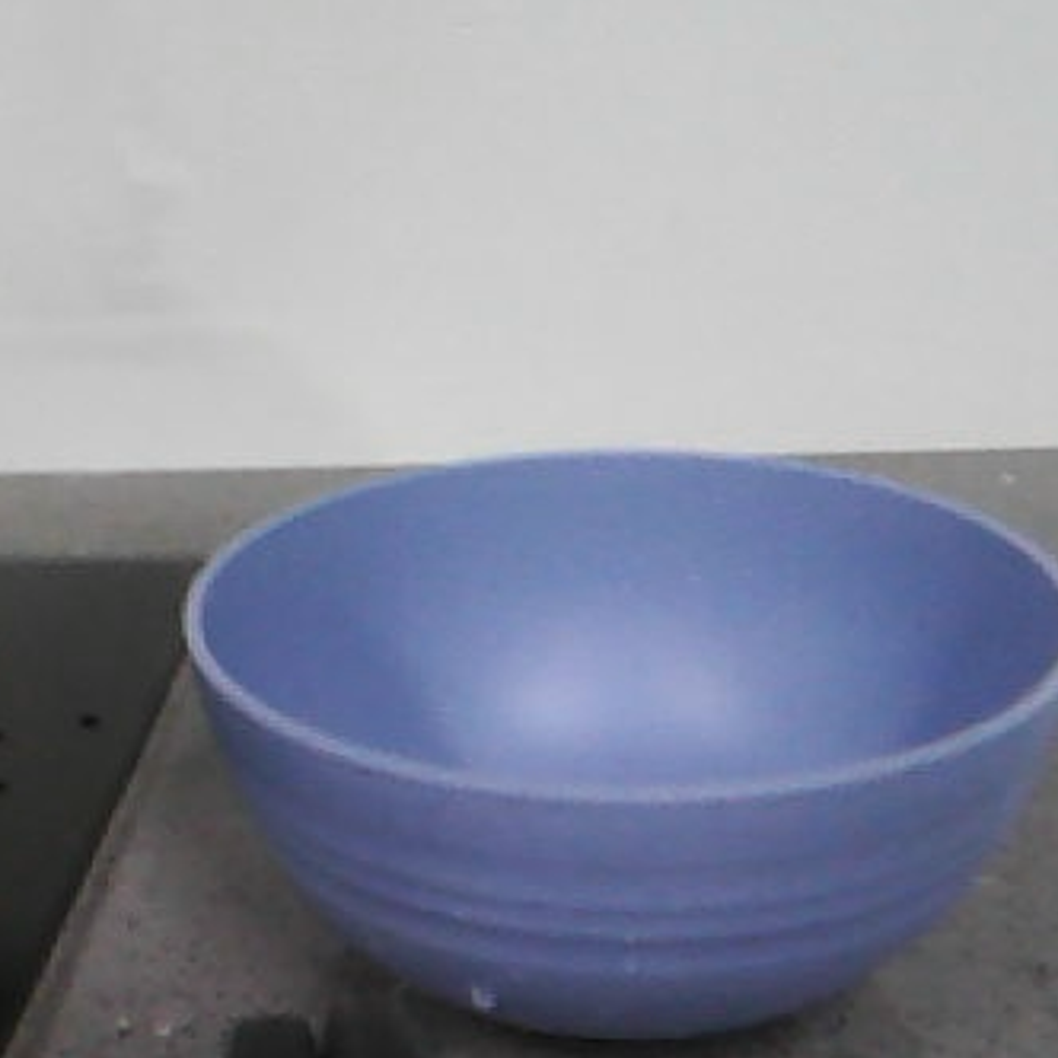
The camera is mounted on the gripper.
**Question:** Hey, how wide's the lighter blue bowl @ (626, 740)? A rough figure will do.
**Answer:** 12 cm or so.

